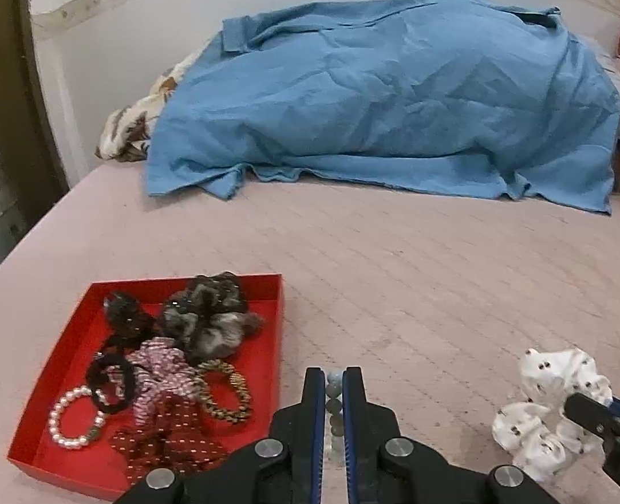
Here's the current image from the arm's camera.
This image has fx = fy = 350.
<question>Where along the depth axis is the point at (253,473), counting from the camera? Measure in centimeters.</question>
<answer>6.2 cm</answer>
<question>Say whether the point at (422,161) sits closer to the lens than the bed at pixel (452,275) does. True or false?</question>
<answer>false</answer>
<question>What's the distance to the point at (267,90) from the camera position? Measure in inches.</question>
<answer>25.4 in</answer>
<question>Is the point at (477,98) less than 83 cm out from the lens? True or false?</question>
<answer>true</answer>
